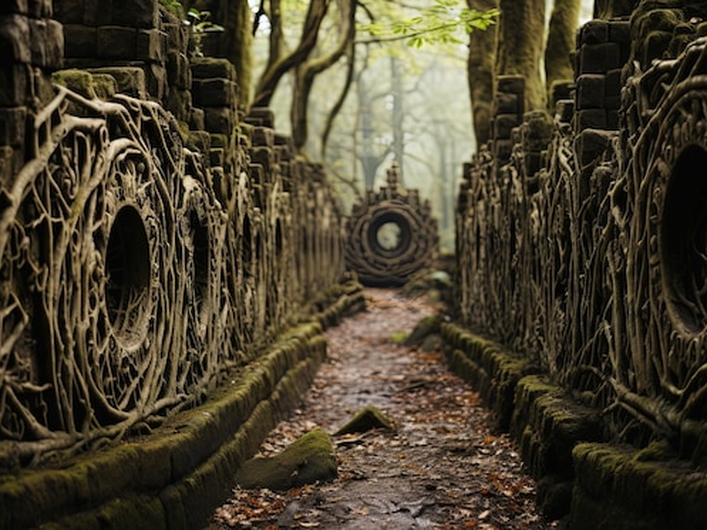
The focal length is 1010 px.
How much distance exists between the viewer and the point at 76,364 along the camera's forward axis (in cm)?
613

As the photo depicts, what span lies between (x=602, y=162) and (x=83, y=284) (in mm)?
4447

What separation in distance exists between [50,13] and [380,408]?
785 centimetres

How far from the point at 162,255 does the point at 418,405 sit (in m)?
5.54

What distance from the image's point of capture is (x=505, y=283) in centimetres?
1320

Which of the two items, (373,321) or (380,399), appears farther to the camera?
(373,321)

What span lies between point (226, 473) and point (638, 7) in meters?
4.98

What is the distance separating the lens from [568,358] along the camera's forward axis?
9150mm

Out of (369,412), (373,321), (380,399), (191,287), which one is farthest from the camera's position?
(373,321)

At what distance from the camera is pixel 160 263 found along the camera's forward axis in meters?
8.18

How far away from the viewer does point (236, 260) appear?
37.9ft

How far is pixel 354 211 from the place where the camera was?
3385cm

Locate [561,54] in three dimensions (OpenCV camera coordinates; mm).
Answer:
(2769, -2807, 13389)

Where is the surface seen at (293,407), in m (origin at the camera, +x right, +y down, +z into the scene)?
(-0.75, 1.78, 12.67)

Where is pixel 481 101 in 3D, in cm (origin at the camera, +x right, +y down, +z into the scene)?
(231, -295, 1817)

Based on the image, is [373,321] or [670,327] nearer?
[670,327]

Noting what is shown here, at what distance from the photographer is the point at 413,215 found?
33.5 metres

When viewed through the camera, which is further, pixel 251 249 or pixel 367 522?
pixel 251 249

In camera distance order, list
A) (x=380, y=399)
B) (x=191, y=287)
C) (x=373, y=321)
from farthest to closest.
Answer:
(x=373, y=321) → (x=380, y=399) → (x=191, y=287)

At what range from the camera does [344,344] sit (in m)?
19.9

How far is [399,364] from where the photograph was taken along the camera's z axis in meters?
16.9

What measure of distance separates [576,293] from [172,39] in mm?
4344

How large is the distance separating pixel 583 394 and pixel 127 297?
12.5ft
